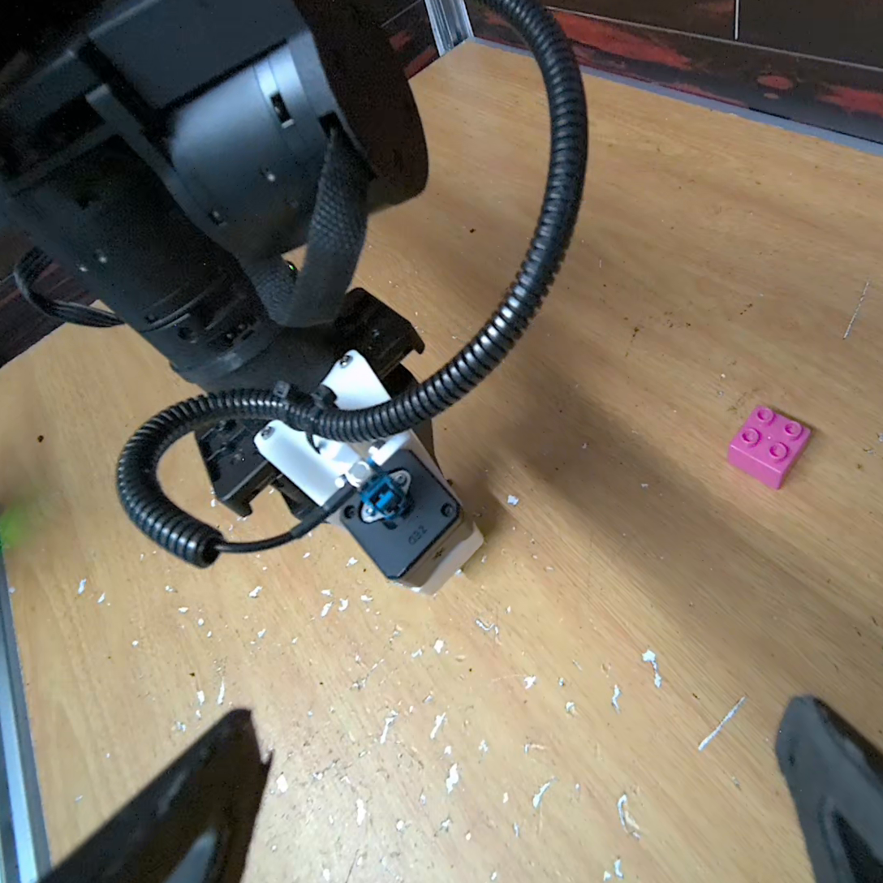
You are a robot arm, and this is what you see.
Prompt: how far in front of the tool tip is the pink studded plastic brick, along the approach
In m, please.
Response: 0.205

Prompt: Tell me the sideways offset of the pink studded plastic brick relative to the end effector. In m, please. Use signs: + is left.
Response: -0.143

